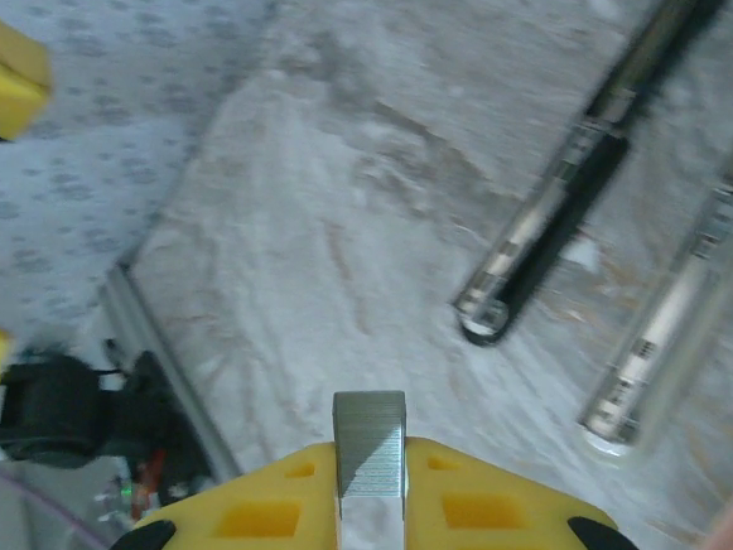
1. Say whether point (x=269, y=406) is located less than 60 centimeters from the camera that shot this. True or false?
true
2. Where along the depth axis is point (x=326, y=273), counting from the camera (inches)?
16.9 inches
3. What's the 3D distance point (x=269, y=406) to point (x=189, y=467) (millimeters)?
109 millimeters
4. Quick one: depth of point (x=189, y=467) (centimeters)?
45.6 centimeters
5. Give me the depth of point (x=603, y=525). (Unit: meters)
0.061 meters
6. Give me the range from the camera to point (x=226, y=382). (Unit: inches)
18.6 inches
